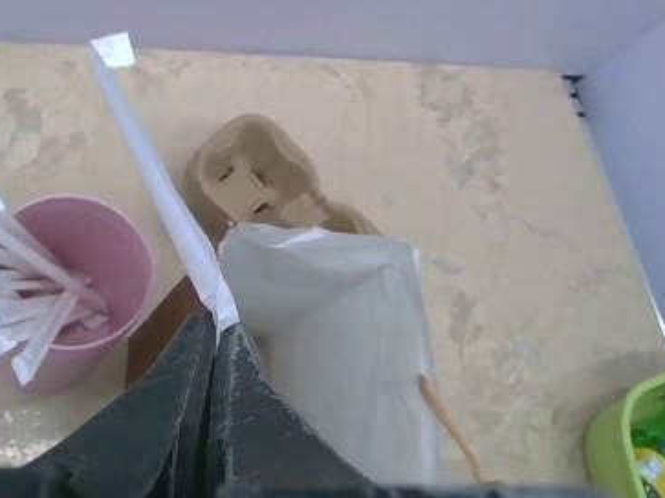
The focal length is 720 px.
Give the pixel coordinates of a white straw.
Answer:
[151,158]

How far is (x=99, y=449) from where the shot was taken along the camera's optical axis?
0.079 m

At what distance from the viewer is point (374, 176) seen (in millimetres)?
779

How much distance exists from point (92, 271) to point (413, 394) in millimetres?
289

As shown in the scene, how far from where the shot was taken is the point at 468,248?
803mm

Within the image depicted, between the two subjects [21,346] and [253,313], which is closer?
[21,346]

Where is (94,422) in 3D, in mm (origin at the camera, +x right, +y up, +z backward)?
(-30, -22, -88)

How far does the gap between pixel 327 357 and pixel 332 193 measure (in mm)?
275

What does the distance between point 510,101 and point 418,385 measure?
0.609 meters

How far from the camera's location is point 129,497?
0.061 m

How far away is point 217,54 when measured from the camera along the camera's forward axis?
2.431 ft

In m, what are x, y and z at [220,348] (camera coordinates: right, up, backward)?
(-0.019, -0.017, -0.122)

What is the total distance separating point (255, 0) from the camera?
68.2cm

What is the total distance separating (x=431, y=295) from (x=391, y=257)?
1.086ft

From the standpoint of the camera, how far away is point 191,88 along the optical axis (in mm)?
710

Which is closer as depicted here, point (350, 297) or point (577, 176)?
point (350, 297)

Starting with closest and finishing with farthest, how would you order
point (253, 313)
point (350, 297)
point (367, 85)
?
point (350, 297) → point (253, 313) → point (367, 85)

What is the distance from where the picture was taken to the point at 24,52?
638mm
